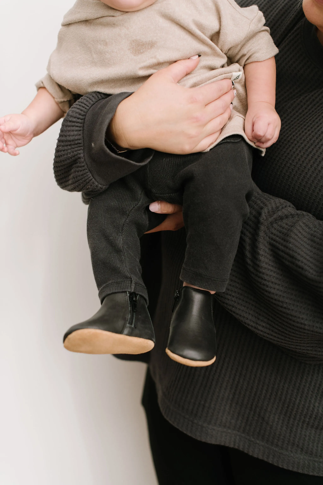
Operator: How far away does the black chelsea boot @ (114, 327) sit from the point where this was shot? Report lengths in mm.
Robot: 637 millimeters
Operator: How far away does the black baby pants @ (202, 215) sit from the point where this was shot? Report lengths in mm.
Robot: 684 millimeters
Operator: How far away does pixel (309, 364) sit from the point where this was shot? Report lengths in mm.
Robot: 754 millimeters
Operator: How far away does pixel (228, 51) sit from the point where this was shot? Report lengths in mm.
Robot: 785 millimeters
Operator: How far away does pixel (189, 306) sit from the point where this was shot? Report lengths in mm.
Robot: 698 millimeters
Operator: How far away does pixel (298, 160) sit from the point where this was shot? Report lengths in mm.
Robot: 746 millimeters
